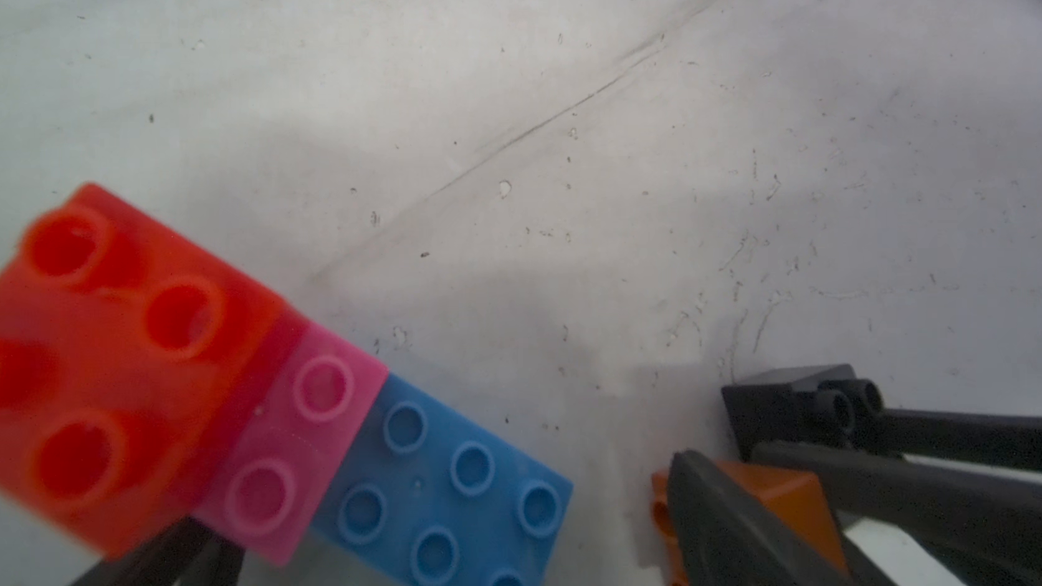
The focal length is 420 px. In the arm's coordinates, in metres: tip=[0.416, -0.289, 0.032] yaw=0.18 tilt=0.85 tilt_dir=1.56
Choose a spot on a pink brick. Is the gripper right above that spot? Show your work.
Pink brick: at (264, 494)
Spot straight below the gripper: (468, 475)
Gap right in the image ~ -0.037 m
Gap up in the image ~ 0.002 m
Image right, in the arm's axes = (cos(yaw), sin(yaw)) = (cos(0.18), sin(0.18)) = (0.984, 0.179)
Image up, in the arm's axes = (-sin(yaw), cos(yaw)) = (-0.179, 0.984)
Move = gap right * image right + gap up * image up = -0.037 * (0.984, 0.179) + 0.002 * (-0.179, 0.984) = (-0.037, -0.005) m
Target = tip + move = (0.416, -0.289) + (-0.037, -0.005) = (0.379, -0.294) m
Distance to move = sqrt((-0.037)**2 + (-0.005)**2) = 0.037 m
Lined up (within 0.02 m)? 0.037 >= 0.02, so no
